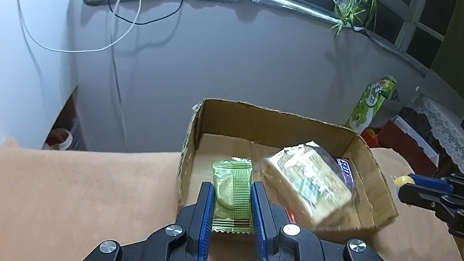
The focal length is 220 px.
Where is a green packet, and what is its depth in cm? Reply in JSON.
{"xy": [231, 175], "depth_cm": 11.9}
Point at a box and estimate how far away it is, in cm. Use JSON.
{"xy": [223, 129], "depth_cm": 31.5}
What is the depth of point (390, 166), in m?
0.377
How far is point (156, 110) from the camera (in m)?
0.689
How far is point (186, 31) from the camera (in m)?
0.546
